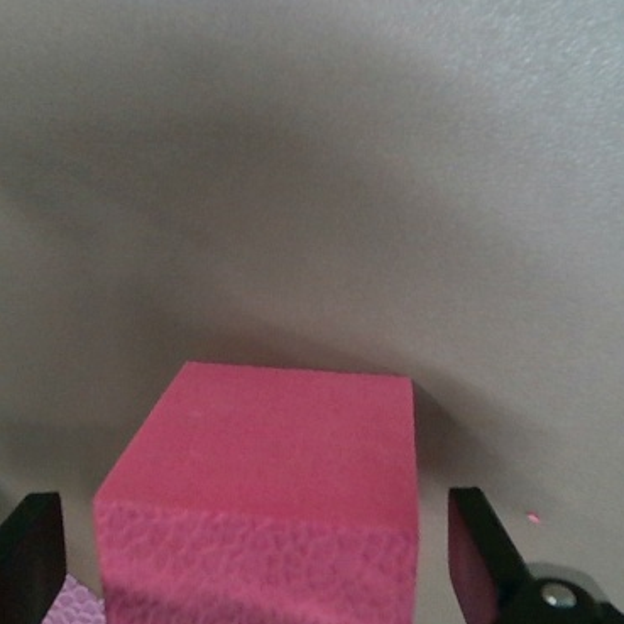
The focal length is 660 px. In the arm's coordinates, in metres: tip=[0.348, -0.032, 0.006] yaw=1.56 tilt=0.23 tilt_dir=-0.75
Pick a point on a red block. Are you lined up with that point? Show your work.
Red block: at (256, 520)
Going straight down, the gripper lands at: (256, 497)
Gap right in the picture: about 0.011 m
Gap up in the picture: about 0.029 m, after correcting for the viewing angle (in raw pixels, the point is below the landing spot)
Picture right, in the arm's axes = (cos(yaw), sin(yaw)) = (cos(1.56), sin(1.56)) = (0.011, 1.000)
Picture up, in the arm's axes = (-sin(yaw), cos(yaw)) = (-1.000, 0.011)
Move = gap right * picture right + gap up * picture up = 0.011 * (0.011, 1.000) + 0.029 * (-1.000, 0.011) = (-0.029, 0.011) m
Target = tip + move = (0.348, -0.032) + (-0.029, 0.011) = (0.319, -0.021) m
Length of the move = sqrt((-0.029)^2 + 0.011^2) = 0.031 m
Lined up (within 0.02 m)? 0.031 >= 0.02, so no
